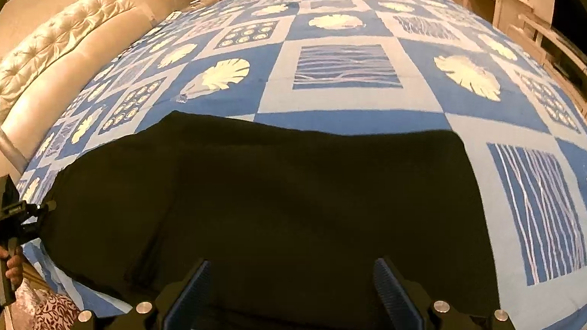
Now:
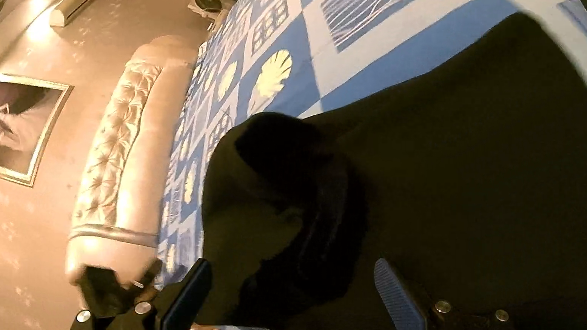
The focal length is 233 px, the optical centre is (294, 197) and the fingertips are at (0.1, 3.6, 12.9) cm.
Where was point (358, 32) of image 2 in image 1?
[318, 84]
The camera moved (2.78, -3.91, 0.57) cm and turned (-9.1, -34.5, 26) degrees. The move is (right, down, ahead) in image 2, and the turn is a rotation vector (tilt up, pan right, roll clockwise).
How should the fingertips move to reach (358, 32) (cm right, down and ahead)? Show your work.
Match in image 1: (318, 84)
Lens distortion: too large to triangulate
Depth by eye ~ 20.2 cm
Right of the camera ~ 7.0 cm
Down from the camera ~ -18.2 cm
Offset = (right, down, depth) - fingertips = (7.0, -18.2, 20.2) - (0.1, 3.6, 12.9) = (6.9, -21.8, 7.3) cm
Between the fingers? no
